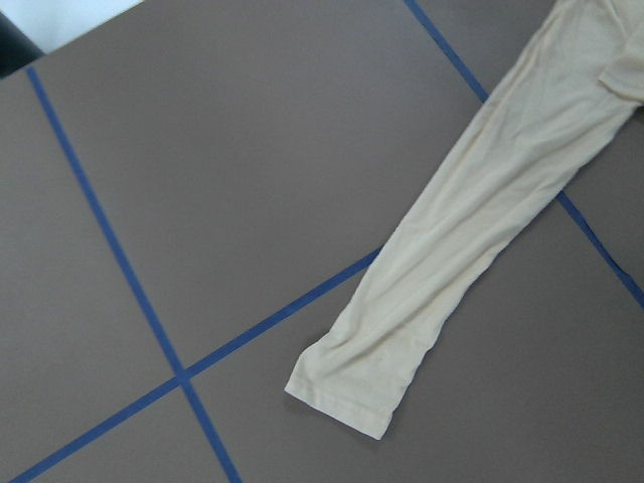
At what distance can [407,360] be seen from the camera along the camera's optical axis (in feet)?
1.416

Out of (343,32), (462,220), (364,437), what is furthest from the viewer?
(343,32)

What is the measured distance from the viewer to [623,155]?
462 mm

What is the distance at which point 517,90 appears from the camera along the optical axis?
19.02 inches

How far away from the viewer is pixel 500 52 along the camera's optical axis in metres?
0.495

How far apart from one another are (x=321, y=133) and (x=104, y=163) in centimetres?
23.4

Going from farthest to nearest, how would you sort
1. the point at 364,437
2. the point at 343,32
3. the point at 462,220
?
the point at 343,32
the point at 462,220
the point at 364,437

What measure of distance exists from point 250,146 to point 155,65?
14.8 centimetres

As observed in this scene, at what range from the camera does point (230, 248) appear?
470 millimetres

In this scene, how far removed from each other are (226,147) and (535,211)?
31.8cm

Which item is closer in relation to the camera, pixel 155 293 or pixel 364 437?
pixel 364 437

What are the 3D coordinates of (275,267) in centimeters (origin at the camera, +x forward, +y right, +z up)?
(46.3, -4.7, -2.3)

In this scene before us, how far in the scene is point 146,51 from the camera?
1.718 ft

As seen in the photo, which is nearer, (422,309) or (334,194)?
(422,309)

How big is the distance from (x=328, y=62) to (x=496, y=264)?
0.274 metres

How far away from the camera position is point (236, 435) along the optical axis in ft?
1.418

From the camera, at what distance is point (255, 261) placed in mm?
465

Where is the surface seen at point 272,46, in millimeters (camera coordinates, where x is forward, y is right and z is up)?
(514, -55, 217)

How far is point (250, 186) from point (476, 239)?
0.231 meters

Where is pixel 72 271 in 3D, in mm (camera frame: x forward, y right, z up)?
(476, -254, -27)

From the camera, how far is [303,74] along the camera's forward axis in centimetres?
50.4

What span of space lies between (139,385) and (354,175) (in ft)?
0.963

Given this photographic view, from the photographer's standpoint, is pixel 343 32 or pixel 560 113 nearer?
pixel 560 113
